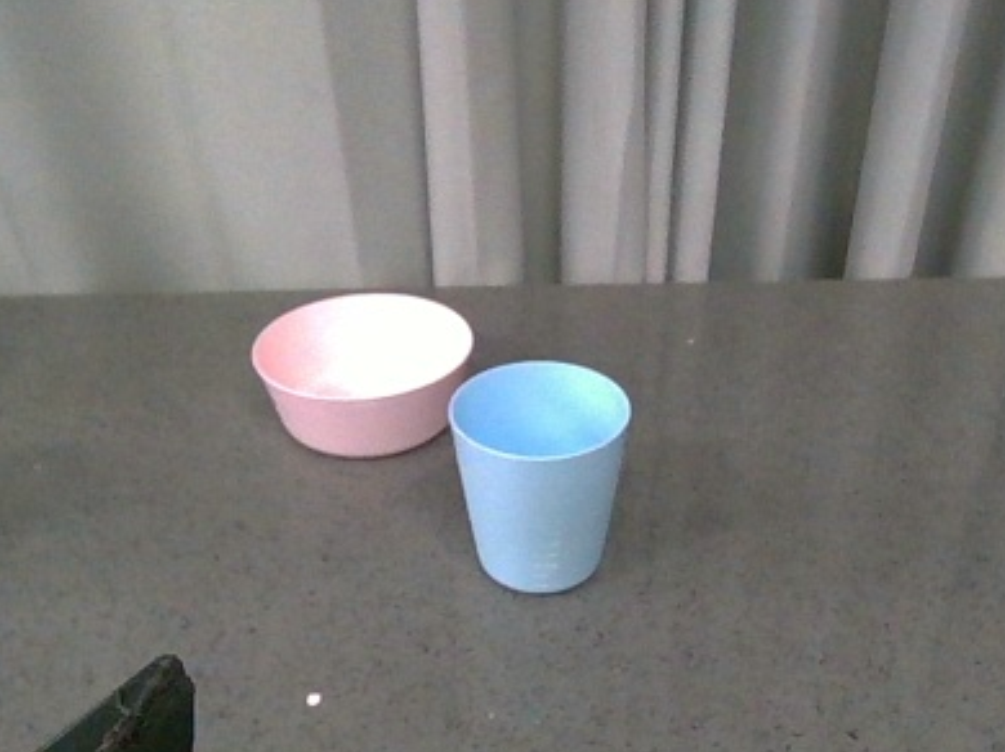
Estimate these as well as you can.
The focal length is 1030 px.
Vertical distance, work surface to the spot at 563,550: 27mm
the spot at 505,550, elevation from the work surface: 25mm
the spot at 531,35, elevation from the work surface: 166mm
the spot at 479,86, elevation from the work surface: 139mm
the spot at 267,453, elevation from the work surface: 0mm
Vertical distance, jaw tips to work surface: 233mm
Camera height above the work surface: 307mm
